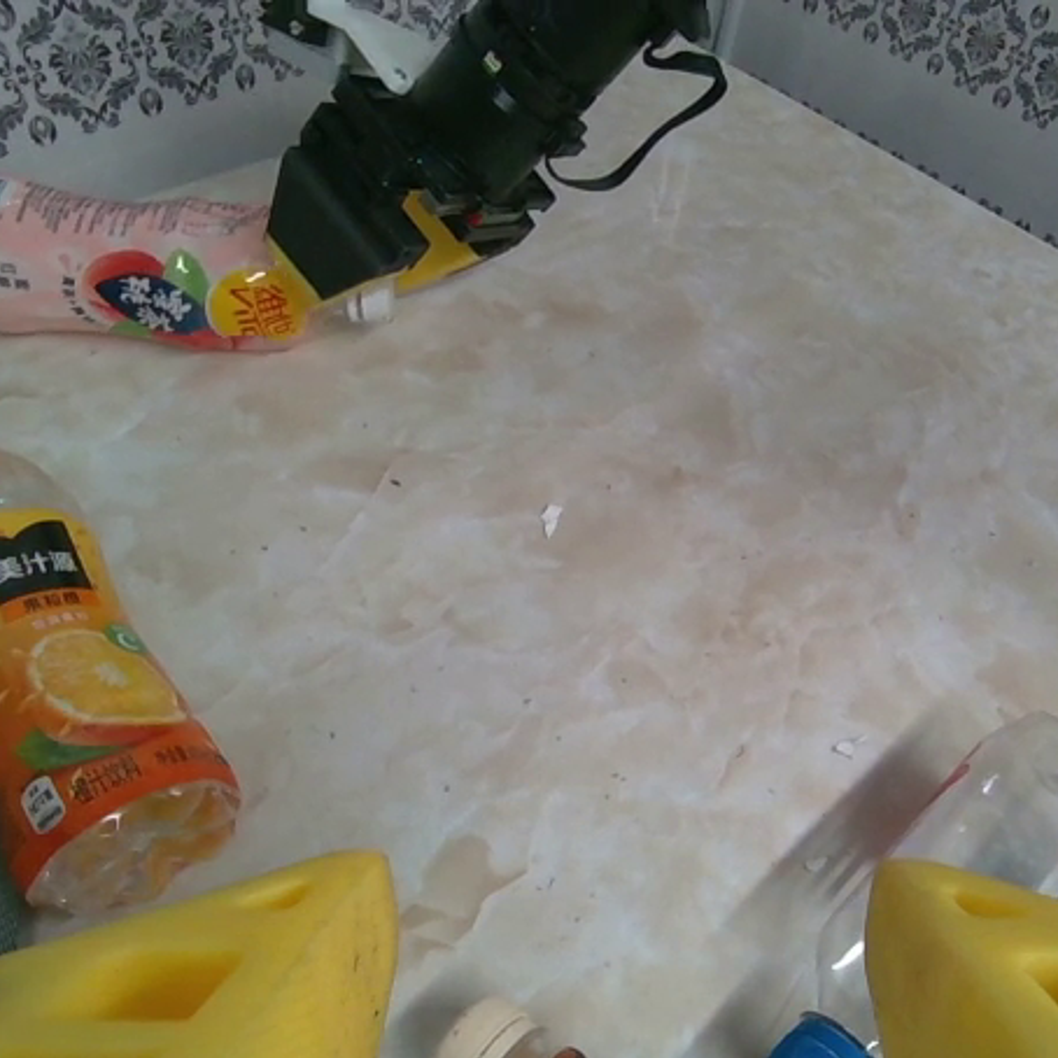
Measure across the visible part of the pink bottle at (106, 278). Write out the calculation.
Actual size ≈ 5.9 cm
Edges: (102, 331), (113, 201)
Size in pixels = √((113 - 102)² + (331 - 201)²) = 130 px
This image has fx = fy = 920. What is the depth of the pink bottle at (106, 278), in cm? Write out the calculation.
Distance = focal length · actual size / size in pixels = 920 · 5.9 / 130 = 41.8 cm
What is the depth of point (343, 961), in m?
0.08
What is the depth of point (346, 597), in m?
0.37
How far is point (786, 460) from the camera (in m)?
0.46
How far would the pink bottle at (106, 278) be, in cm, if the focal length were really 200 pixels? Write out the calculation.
Distance = focal length · actual size / size in pixels = 200 · 5.9 / 130 = 9.1 cm
